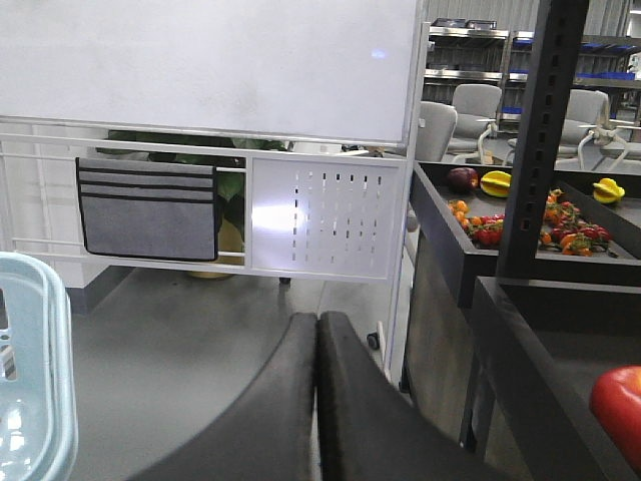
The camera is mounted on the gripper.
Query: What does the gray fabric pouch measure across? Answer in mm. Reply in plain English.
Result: In reality, the gray fabric pouch is 401 millimeters wide.
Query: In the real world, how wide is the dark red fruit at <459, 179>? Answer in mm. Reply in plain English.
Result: The true width of the dark red fruit at <459, 179> is 88 millimeters.
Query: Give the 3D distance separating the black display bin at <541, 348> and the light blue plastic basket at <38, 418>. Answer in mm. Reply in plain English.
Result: Measured in 3D, the distance from the black display bin at <541, 348> to the light blue plastic basket at <38, 418> is 492 millimeters.
